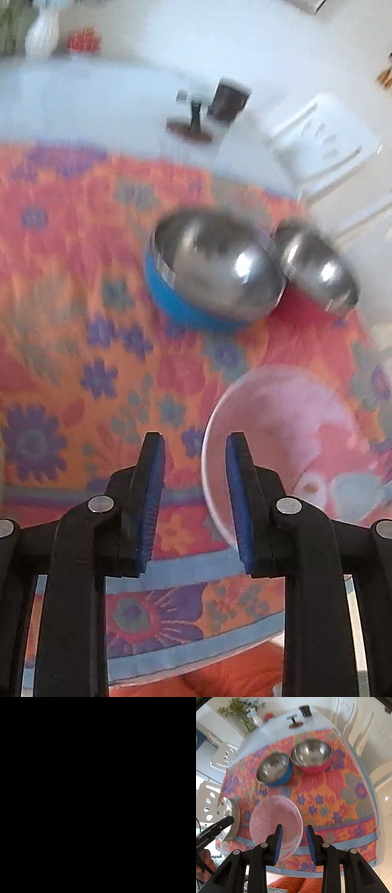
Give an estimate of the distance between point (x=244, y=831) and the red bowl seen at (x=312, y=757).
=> 347 millimetres.
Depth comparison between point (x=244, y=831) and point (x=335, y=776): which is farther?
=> Point (x=244, y=831).
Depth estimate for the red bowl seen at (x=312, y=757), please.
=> 271 millimetres.
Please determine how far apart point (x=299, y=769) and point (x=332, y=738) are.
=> 207 millimetres.
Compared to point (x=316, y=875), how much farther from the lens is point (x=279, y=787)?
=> 137 millimetres.
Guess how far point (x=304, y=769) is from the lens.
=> 243 millimetres.
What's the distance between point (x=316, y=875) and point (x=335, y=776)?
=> 281 millimetres.
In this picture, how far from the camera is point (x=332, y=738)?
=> 308 millimetres.
